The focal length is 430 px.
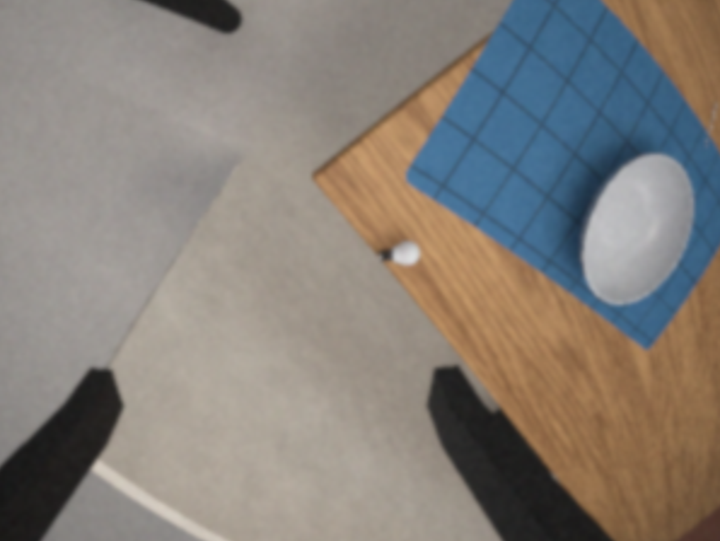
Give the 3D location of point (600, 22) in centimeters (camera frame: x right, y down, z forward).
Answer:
(27.8, -26.0, 37.2)

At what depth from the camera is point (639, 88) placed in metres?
0.409

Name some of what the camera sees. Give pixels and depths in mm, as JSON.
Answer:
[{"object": "bowl", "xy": [636, 228], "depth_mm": 487}, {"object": "bulb", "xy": [399, 254], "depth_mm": 441}]

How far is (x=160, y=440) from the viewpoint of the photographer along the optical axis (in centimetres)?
35.1

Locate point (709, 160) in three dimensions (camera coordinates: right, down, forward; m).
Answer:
(0.507, -0.134, 0.464)

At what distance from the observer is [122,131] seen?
1168 mm

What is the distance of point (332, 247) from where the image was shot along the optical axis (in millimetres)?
1430

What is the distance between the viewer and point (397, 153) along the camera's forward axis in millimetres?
415

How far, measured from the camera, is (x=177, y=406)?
0.399 m

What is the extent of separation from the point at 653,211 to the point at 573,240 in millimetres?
132

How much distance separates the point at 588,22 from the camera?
1.219ft

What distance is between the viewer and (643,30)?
0.379 m
